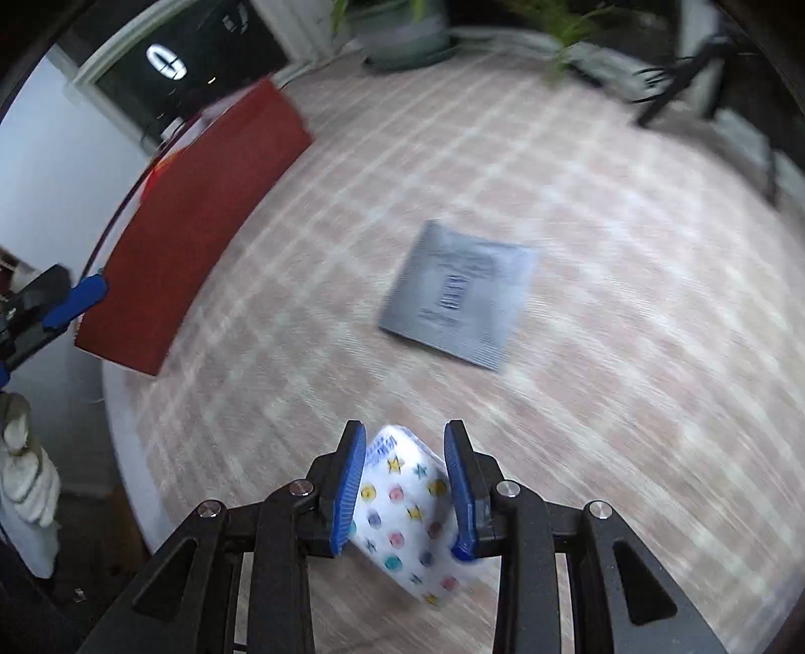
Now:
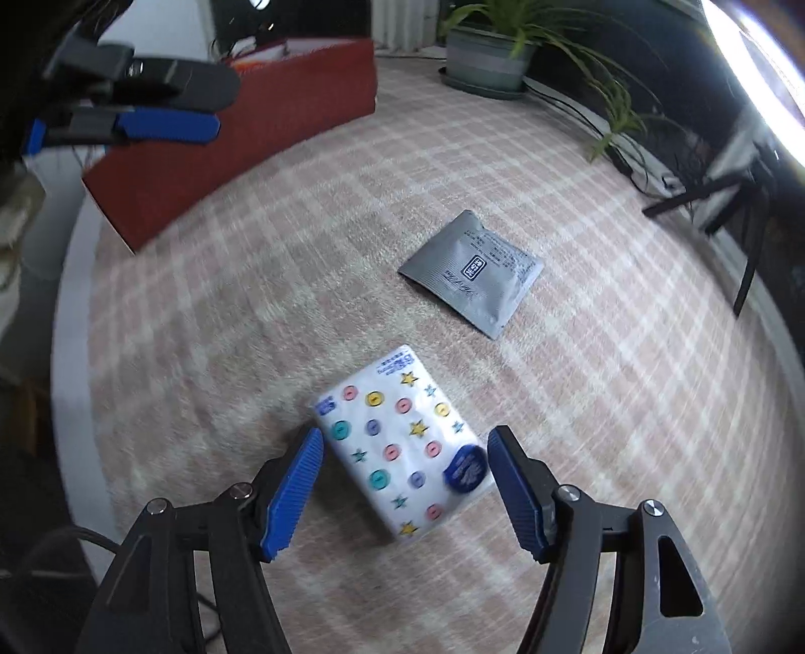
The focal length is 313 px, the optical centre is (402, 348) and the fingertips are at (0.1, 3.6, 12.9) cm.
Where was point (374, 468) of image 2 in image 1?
[386, 556]
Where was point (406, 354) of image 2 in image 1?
[388, 438]
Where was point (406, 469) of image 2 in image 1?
[414, 552]
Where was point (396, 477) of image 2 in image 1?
[407, 558]
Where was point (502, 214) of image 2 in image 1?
[474, 204]
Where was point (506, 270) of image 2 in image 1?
[490, 279]
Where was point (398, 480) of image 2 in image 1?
[410, 560]
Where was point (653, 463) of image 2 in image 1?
[716, 451]
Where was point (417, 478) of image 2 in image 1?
[427, 558]
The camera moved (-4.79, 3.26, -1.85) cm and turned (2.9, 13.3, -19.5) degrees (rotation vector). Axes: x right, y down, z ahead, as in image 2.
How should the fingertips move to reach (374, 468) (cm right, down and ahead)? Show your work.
Match in image 1: (386, 556)
Lens distortion: too large to triangulate
Depth ≈ 11.5 cm
Right of the camera ≈ -1.1 cm
Down from the camera ≈ 4.7 cm
From the fingertips = (right, down, depth) − fingertips = (-1.1, 4.7, 11.5) − (0.1, 3.6, 12.9) = (-1.2, 1.1, -1.4) cm
Between the fingers? yes
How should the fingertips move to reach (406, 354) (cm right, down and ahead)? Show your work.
Match in image 1: (388, 438)
Lens distortion: small
Corrected for the turn = (388, 438) rotated by (-2.9, -13.3, 19.5) degrees = (279, 437)
Shift in x = 279 − 406 = -127 px
Pixels from centre = 279 − 402 = -123 px
Depth = (focal length × move right − pixels from centre × move ahead) ÷ shift = (313 × (-4.79) − (-123) × (-1.85)) ÷ (-127) = (-1499.27 − 227.55) ÷ (-127) = -1726.82 ÷ (-127) = 13.6 cm
Right of the camera = (x − centre x) × depth ÷ focal length = (406 − 402) × 13.6 ÷ 313 = 0.2 cm
Down from the camera = (y − centre y) × depth ÷ focal length = (354 − 348) × 13.6 ÷ 313 = 0.3 cm
From the fingertips = (right, down, depth) − fingertips = (0.2, 0.3, 13.6) − (0.1, 3.6, 12.9) = (0.1, -3.3, 0.7) cm
Between the fingers? no
